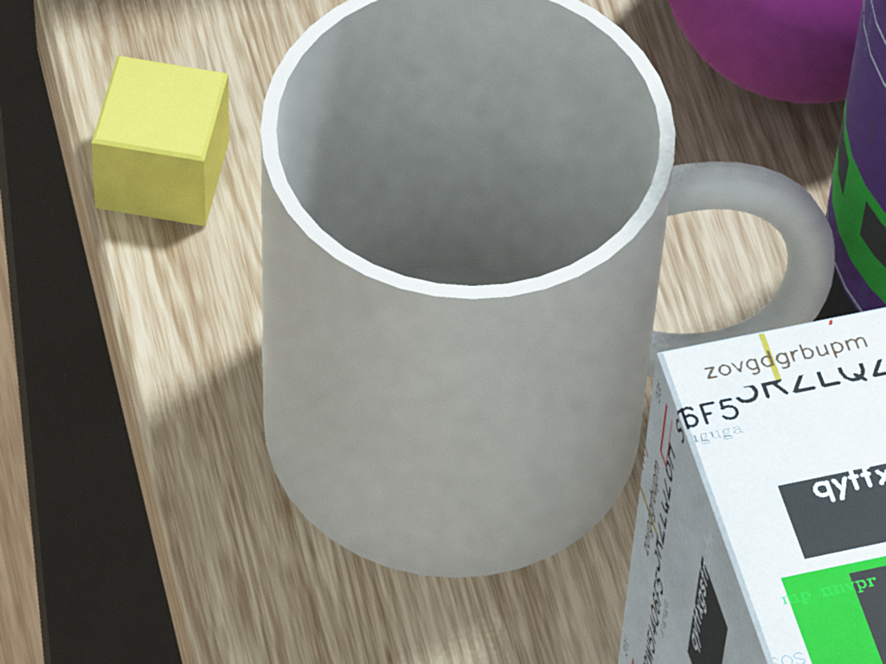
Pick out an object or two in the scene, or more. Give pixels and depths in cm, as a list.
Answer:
- mug (478, 196): 90.6 cm

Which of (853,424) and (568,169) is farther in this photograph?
(568,169)

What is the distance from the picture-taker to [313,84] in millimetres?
849

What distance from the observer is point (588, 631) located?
0.878 metres

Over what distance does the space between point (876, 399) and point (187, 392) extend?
0.259m

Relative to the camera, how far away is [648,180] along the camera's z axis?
849 mm

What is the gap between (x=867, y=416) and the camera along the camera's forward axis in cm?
68.3

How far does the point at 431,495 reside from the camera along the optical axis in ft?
2.818

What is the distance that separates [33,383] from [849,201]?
0.318 metres

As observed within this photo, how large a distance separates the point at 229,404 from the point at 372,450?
66mm

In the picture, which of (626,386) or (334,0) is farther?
(334,0)

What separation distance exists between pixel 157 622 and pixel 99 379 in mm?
130

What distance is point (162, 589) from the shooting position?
3.975 ft

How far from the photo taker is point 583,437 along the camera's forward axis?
2.812 ft

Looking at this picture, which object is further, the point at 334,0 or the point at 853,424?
the point at 334,0

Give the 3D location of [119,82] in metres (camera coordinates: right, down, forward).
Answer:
(-0.072, -0.056, 0.927)

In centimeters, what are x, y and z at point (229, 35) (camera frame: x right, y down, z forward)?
(-5.0, -6.9, 96.9)

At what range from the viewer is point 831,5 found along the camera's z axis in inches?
35.95
